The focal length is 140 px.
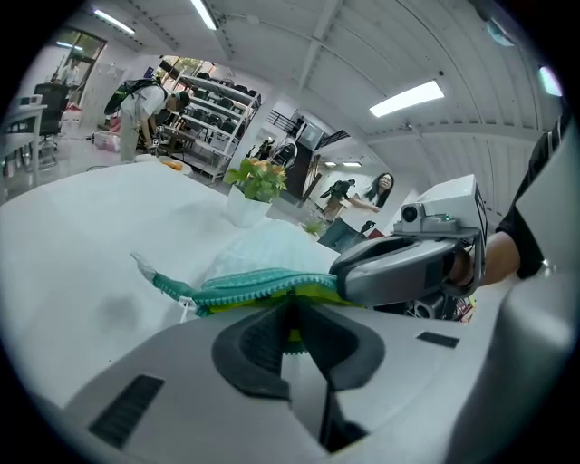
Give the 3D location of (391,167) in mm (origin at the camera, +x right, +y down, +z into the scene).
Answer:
(2874, -1796, 3118)

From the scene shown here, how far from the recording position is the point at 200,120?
2.008 metres

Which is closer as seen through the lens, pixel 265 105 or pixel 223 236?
pixel 223 236

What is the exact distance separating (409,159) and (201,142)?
178.59 inches

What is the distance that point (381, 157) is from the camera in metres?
2.988

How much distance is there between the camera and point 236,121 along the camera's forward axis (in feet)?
7.548

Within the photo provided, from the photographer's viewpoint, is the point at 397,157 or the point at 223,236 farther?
the point at 397,157

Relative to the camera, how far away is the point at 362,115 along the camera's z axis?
2.191 m

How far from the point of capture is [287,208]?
370.4 cm

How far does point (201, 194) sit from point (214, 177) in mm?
2714

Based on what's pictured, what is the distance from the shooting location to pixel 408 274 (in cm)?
6.8

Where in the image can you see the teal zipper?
(245,289)

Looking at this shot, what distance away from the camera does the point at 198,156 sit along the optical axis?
9.110 feet

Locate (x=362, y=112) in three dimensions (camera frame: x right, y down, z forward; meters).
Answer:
(1.501, -2.431, 2.082)

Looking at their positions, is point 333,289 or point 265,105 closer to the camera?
point 333,289

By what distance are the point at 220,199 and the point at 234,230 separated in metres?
0.126

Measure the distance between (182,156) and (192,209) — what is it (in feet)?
10.284

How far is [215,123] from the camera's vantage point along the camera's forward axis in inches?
83.40
